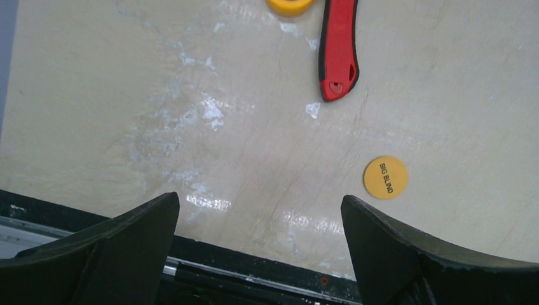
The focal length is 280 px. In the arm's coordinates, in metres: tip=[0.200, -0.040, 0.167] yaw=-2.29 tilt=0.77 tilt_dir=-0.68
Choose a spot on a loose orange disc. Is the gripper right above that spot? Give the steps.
Loose orange disc: pixel (386, 177)
Going straight down, the gripper lands at: (270, 165)
Offset right in the picture: about 0.129 m
Offset up in the picture: about -0.012 m
Picture right, in the arm's axes = (cos(yaw), sin(yaw)) = (cos(-2.29), sin(-2.29)) = (-0.659, -0.752)
Picture up, in the arm's axes = (-sin(yaw), cos(yaw)) = (0.752, -0.659)
Move = offset right * picture right + offset up * picture up = 0.129 * (-0.659, -0.752) + (-0.012) * (0.752, -0.659) = (-0.094, -0.089) m
Goal = tip + move = (0.200, -0.040) + (-0.094, -0.089) = (0.106, -0.129) m
Distance to move = sqrt((-0.094)^2 + (-0.089)^2) = 0.129 m
Lined up (within 0.02 m)? 0.129 >= 0.02, so no
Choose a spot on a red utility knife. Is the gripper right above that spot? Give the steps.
Red utility knife: pixel (339, 51)
Going straight down, the gripper lands at: (270, 165)
Offset right in the picture: about 0.069 m
Offset up in the picture: about 0.117 m
Picture right, in the arm's axes = (cos(yaw), sin(yaw)) = (cos(-2.29), sin(-2.29)) = (-0.659, -0.752)
Picture up, in the arm's axes = (-sin(yaw), cos(yaw)) = (0.752, -0.659)
Move = offset right * picture right + offset up * picture up = 0.069 * (-0.659, -0.752) + 0.117 * (0.752, -0.659) = (0.043, -0.129) m
Goal = tip + move = (0.200, -0.040) + (0.043, -0.129) = (0.243, -0.169) m
Distance to move = sqrt(0.043^2 + (-0.129)^2) = 0.136 m
Lined up (within 0.02 m)? 0.136 >= 0.02, so no
